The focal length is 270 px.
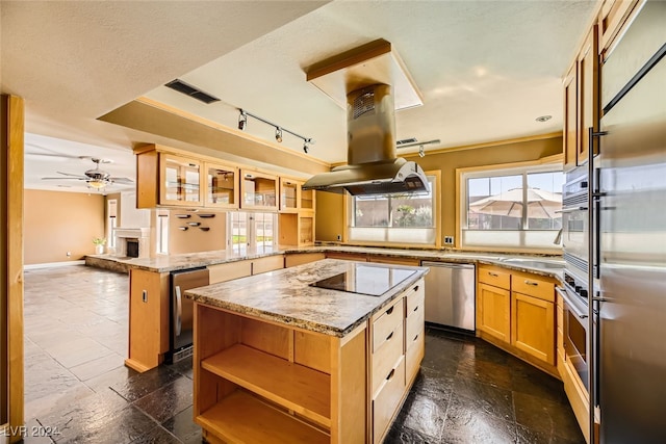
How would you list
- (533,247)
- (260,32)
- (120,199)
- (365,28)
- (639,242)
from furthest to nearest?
(120,199) → (533,247) → (365,28) → (260,32) → (639,242)

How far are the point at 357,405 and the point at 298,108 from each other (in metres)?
2.39

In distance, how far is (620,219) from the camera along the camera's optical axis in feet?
3.33

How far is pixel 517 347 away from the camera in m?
2.60

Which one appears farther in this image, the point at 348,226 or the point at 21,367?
the point at 348,226

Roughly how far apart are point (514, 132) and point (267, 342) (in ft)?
11.6

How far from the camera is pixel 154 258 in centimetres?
300

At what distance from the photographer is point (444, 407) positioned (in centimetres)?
193

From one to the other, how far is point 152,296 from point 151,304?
0.24 ft

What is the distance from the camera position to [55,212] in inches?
324

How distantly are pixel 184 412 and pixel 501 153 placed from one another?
4327 millimetres

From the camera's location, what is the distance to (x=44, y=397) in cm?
203

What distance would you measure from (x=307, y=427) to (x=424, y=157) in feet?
12.2

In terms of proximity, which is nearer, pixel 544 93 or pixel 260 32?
pixel 260 32

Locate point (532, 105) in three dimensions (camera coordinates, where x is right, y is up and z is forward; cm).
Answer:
(185, 108, 250)

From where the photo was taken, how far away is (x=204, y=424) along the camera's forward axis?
1.50 m

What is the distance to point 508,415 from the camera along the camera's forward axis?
1.84 metres

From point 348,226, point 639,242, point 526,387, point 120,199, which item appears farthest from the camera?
point 120,199

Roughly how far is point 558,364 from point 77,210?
12.1 m

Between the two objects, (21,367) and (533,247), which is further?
(533,247)

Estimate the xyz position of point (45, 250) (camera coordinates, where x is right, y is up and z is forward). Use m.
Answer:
(-8.60, -0.84, 8.04)

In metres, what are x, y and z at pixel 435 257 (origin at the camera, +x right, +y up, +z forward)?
(1.28, -0.44, 3.35)

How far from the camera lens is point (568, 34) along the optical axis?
155 cm
